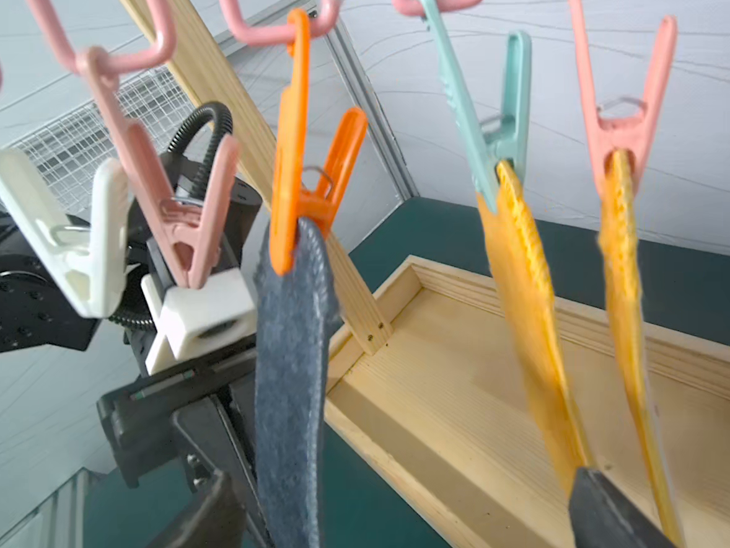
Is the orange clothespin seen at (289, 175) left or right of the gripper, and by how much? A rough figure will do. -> Should be 3 centimeters left.
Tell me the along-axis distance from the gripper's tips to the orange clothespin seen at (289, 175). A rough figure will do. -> 6 centimeters along the approach axis.
